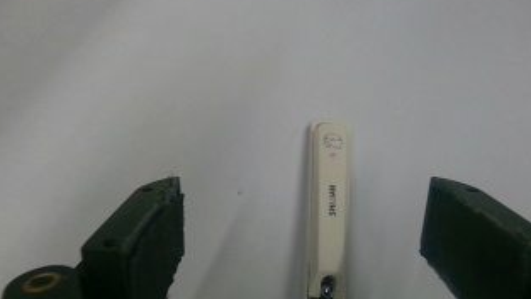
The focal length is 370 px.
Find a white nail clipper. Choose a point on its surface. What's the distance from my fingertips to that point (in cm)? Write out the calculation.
Where the fingertips would meet: pixel (303, 203), depth ≈ 11.4 cm
White nail clipper: pixel (328, 221), depth ≈ 12.4 cm
Ahead = object depth - fingertip depth = 12.4 - 11.4 = 1.0 cm
Right of the fingertips ≈ 0.9 cm
Down from the fingertips ≈ 0.7 cm
Distance = √(ahead² + right² + down²) = √(1.0² + 0.9² + 0.7²) = 1.5 cm
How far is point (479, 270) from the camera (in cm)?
7.8
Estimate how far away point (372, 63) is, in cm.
16.5
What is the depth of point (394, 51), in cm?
16.9
